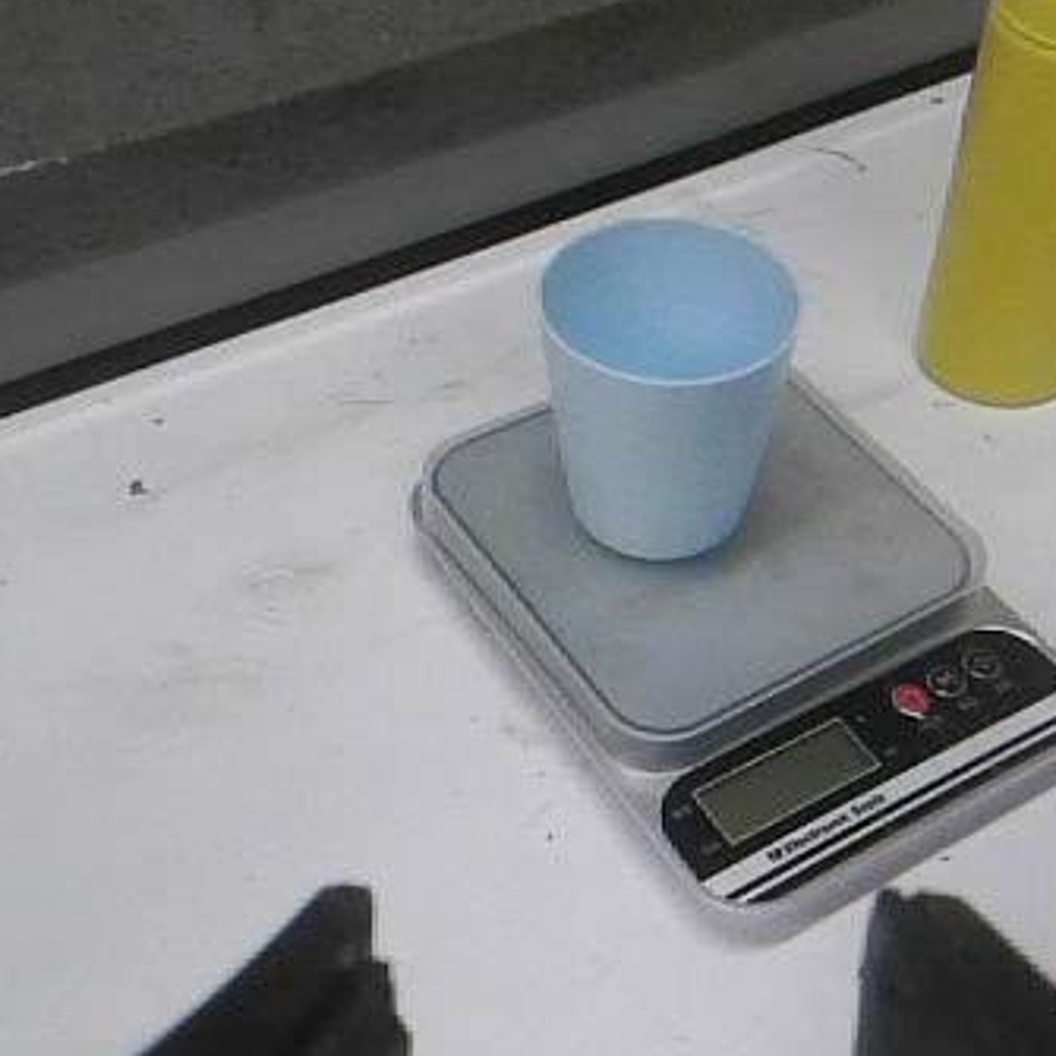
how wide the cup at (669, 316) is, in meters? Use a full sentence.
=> The breadth of the cup at (669, 316) is about 0.06 m.
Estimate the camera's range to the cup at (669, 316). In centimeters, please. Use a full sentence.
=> The camera is separated from the cup at (669, 316) by 47 cm.
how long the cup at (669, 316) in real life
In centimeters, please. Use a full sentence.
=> A ruler laid along the cup at (669, 316) would read about 10 cm.
